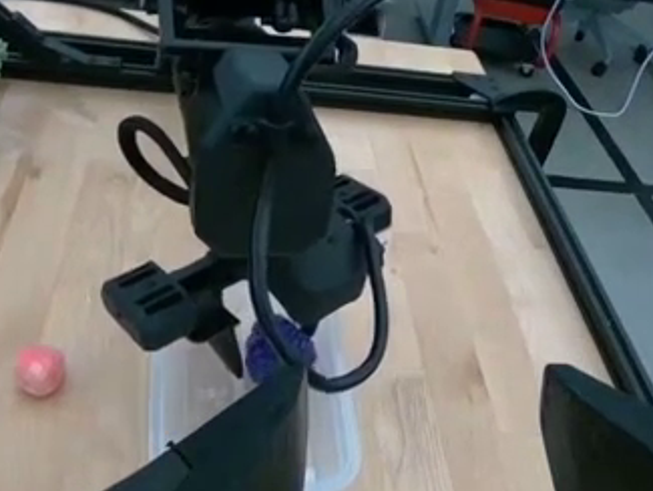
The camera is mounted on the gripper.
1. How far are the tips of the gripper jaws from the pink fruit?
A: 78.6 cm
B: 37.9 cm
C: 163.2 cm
B
